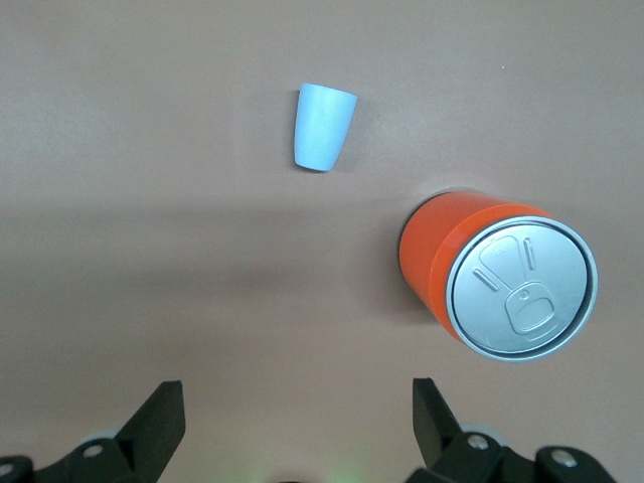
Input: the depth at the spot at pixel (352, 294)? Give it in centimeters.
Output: approx. 62.6 cm
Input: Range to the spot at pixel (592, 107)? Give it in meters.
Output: approx. 0.573 m
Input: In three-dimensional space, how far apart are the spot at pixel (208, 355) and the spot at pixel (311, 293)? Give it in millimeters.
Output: approx. 201 mm
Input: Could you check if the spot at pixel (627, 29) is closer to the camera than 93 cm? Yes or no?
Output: yes
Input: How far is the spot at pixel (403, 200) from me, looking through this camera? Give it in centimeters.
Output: approx. 59.8 cm
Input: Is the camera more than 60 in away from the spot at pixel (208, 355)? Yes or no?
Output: no
